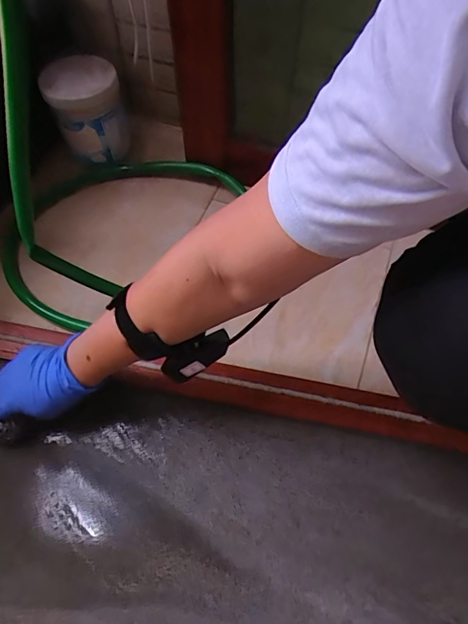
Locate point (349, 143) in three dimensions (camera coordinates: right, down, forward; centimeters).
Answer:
(5.3, -7.7, 19.0)

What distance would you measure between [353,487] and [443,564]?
110 millimetres

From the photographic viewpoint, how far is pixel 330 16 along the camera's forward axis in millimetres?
580

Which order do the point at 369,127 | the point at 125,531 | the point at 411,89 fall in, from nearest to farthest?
1. the point at 411,89
2. the point at 369,127
3. the point at 125,531

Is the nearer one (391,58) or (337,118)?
(391,58)

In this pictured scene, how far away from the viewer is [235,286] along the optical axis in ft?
1.000

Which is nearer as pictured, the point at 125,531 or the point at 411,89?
the point at 411,89

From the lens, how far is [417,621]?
401mm

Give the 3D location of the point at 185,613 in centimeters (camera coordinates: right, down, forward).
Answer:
(-4.8, 30.0, 41.0)

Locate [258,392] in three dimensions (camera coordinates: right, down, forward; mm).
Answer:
(30, 99, 508)

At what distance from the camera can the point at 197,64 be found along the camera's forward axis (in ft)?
1.705

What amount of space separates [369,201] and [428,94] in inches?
2.06

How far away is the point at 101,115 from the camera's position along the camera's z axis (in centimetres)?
66.4

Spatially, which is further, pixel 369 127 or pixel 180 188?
pixel 180 188

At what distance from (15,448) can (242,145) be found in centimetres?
53.9

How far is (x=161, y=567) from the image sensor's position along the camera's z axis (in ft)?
1.416

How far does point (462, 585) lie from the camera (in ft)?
1.361

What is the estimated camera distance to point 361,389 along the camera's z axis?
52.5 centimetres

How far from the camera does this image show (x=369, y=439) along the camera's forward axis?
484 millimetres

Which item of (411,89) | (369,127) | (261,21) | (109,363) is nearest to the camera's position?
(411,89)

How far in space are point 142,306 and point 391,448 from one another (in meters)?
0.336

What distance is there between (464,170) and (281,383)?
14.86 inches

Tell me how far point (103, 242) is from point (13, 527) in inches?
16.29
